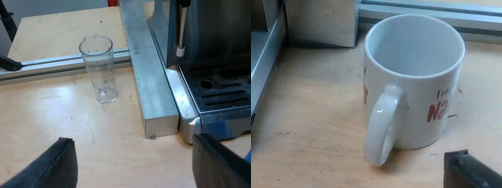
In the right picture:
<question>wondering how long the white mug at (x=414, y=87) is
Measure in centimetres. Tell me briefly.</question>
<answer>Physically, the white mug at (x=414, y=87) is about 12.1 cm in length.</answer>
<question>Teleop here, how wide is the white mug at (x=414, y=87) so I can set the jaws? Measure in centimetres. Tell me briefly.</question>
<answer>In reality, the white mug at (x=414, y=87) is 7.7 cm wide.</answer>
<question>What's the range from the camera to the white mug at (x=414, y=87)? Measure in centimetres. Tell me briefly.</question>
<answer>The white mug at (x=414, y=87) lies at roughly 33.3 cm from the camera.</answer>
